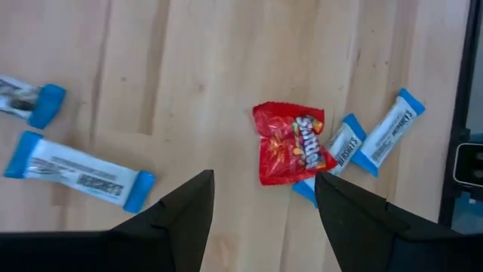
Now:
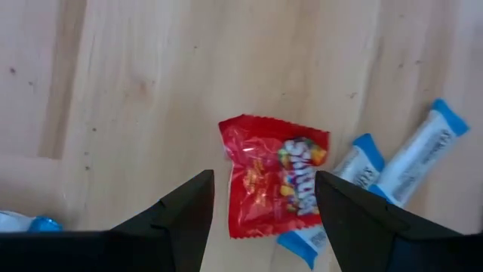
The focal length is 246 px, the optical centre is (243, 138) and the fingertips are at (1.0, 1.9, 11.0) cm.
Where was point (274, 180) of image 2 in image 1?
[289, 145]
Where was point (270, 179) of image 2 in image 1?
[286, 144]
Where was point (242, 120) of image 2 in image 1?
[267, 105]
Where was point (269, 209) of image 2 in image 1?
[286, 165]
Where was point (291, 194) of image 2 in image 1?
[301, 153]
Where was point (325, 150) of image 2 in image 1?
[322, 123]
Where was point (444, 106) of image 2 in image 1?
[407, 94]
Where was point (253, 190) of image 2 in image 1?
[275, 153]
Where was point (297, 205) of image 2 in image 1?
[305, 160]
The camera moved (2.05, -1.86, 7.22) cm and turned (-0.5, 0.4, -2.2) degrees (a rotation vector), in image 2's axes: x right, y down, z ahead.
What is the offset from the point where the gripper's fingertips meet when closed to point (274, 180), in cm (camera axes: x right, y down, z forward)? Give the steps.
In image 1: (289, 145)
Lens distortion: small
Corrected for the turn = (289, 145) rotated by (0.5, -0.4, 2.2) degrees = (287, 145)
Disparity in y = 145 - 180 = -35 px
Pixels from centre = 145 - 138 = 7 px
Depth = (focal length * move down - pixels from centre * move ahead) / disparity = (246 * (-1.86) - 7 * 7.22) / (-35) = (-457.56 - 50.54) / (-35) = -508.1 / (-35) = 14.5 cm
Right of the camera = (x - centre x) * depth / focal length = (274 - 243) * 14.5 / 246 = 1.8 cm
Down from the camera = (y - centre y) * depth / focal length = (180 - 138) * 14.5 / 246 = 2.5 cm
Offset = (right, down, depth) - fingertips = (1.8, 2.5, 14.5) - (1.0, 1.9, 11.0) = (0.8, 0.6, 3.5) cm
Between the fingers? no
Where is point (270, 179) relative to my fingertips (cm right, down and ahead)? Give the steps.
In image 1: (286, 144)
Lens distortion: small
Corrected for the turn = (286, 144) rotated by (0.5, -0.4, 2.2) degrees = (284, 143)
Disparity in y = 143 - 179 = -36 px
Pixels from centre = 143 - 138 = 5 px
Depth = (focal length * move down - pixels from centre * move ahead) / disparity = (246 * (-1.86) - 5 * 7.22) / (-36) = (-457.56 - 36.1) / (-36) = -493.66 / (-36) = 13.7 cm
Right of the camera = (x - centre x) * depth / focal length = (270 - 243) * 13.7 / 246 = 1.5 cm
Down from the camera = (y - centre y) * depth / focal length = (179 - 138) * 13.7 / 246 = 2.3 cm
Offset = (right, down, depth) - fingertips = (1.5, 2.3, 13.7) - (1.0, 1.9, 11.0) = (0.5, 0.4, 2.7) cm
Between the fingers? no
